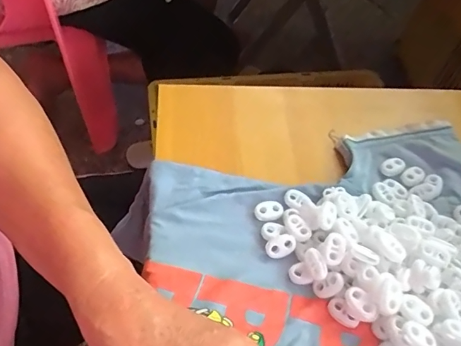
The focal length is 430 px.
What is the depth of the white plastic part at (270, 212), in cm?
33.3
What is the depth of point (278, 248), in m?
0.32
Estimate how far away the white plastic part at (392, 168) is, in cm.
36.9
